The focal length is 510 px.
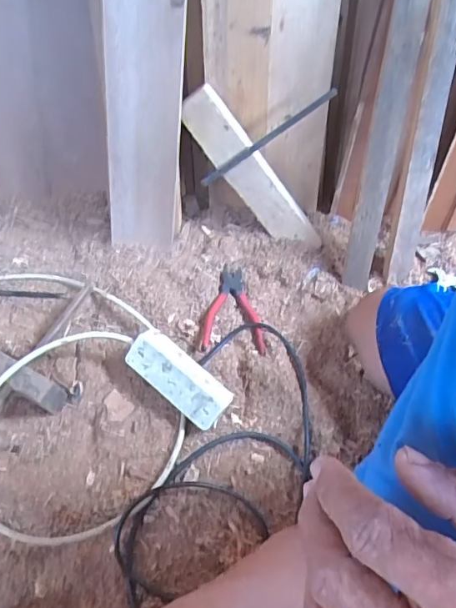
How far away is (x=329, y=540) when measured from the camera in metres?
0.207

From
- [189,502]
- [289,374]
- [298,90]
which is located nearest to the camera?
[189,502]

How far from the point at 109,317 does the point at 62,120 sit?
0.338 metres

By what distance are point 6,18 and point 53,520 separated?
0.714 m

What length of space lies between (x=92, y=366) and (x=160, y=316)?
0.436 ft

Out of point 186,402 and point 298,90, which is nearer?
point 186,402

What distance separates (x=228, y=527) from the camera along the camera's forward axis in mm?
669

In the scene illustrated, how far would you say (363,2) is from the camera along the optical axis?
2.774ft

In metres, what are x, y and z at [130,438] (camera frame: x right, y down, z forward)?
(-0.139, 0.192, 0.722)

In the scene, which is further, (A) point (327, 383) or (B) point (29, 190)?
(B) point (29, 190)

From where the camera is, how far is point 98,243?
2.836 ft

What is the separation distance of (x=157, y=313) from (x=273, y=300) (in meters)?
0.200

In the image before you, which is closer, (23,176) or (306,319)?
(306,319)

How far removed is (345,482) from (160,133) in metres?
0.687

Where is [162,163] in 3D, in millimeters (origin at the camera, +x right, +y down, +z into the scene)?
(-106, -225, 819)

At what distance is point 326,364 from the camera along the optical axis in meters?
0.807

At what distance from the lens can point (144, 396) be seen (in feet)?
2.444

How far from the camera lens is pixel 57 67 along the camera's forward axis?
0.765 metres

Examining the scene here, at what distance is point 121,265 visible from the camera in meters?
0.849

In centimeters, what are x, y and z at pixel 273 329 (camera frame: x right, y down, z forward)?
(7.5, 4.2, 82.6)

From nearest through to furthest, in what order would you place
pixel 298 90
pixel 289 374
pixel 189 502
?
pixel 189 502 → pixel 289 374 → pixel 298 90

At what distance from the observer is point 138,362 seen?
72.2cm

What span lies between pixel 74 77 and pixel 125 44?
0.450 ft
